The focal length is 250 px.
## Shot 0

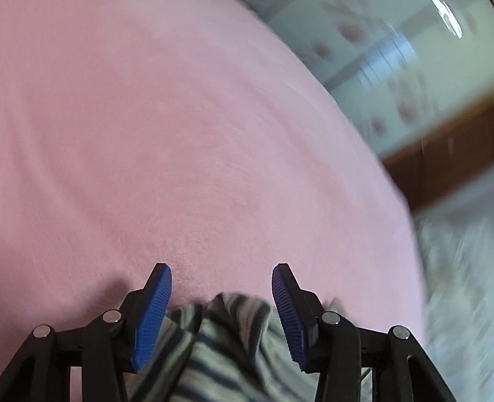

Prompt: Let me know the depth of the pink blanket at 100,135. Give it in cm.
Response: 12.0 centimeters

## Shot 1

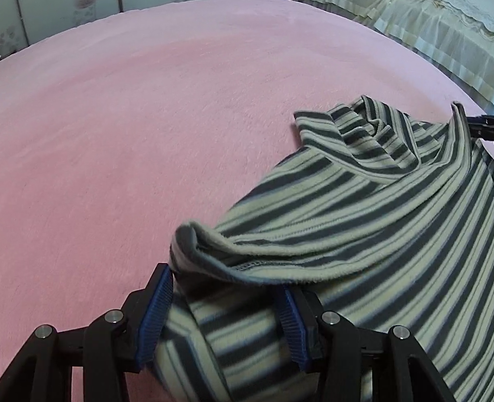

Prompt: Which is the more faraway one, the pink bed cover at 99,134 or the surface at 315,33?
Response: the surface at 315,33

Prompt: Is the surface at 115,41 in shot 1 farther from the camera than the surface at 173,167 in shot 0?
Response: yes

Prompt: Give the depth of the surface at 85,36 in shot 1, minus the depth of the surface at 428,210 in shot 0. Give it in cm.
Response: -180.1 centimeters

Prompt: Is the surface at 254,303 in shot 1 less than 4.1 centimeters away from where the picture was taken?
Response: no

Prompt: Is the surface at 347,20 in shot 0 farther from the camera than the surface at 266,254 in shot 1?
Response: yes

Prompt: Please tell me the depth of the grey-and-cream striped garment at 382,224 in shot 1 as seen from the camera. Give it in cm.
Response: 12.4 centimeters

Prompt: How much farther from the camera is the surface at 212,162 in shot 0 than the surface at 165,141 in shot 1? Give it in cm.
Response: 2.4 centimeters

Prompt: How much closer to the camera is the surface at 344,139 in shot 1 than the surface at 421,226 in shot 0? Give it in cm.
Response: 137.0 centimeters

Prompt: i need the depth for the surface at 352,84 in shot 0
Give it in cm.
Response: 151.5 centimeters

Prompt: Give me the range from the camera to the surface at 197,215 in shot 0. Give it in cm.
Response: 14.7 centimeters

